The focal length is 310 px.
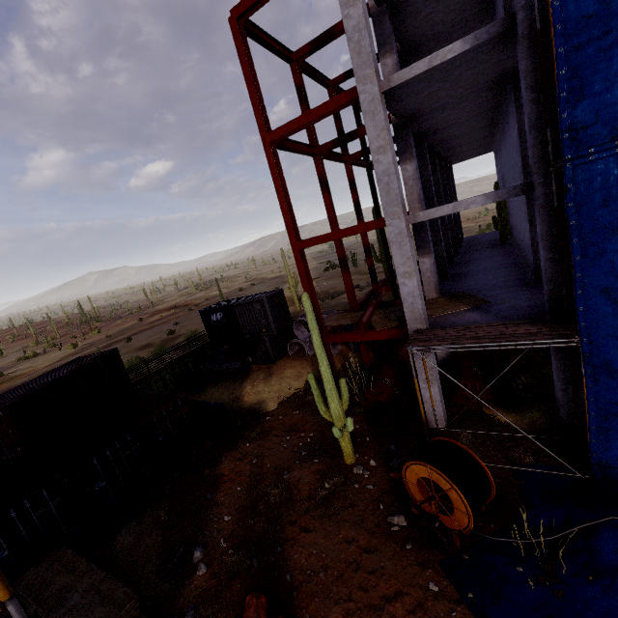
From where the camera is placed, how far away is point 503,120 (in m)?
15.9

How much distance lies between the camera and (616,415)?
7.34 m

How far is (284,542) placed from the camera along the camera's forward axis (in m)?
8.67

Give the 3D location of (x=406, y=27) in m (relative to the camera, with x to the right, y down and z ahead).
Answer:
(4.22, -12.23, 13.43)

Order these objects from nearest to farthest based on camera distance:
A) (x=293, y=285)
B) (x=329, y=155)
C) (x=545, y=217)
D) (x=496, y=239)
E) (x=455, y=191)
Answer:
(x=545, y=217) → (x=329, y=155) → (x=496, y=239) → (x=455, y=191) → (x=293, y=285)

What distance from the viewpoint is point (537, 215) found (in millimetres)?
8422

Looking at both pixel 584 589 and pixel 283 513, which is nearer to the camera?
pixel 584 589

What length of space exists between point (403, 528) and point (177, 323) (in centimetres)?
6804

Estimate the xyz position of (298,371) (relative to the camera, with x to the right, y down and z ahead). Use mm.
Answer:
(-635, 3899, 19344)

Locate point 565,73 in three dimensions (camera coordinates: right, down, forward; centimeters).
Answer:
(498, -457, 600)

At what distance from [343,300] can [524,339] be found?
27.8m

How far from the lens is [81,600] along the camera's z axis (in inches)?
298

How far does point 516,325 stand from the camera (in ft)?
28.7

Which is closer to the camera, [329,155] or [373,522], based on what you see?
[373,522]

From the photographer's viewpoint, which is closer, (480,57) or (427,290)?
(480,57)

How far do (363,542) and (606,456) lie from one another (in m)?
6.49

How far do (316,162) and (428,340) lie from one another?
10.2m

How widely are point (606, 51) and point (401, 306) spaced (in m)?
9.49

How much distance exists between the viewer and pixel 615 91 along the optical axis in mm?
5770

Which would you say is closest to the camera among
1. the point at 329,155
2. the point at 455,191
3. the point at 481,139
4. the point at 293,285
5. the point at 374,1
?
the point at 374,1

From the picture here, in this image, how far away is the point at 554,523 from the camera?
23.4 ft

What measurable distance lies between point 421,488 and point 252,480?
255 inches

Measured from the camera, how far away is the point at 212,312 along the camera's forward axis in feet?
74.0
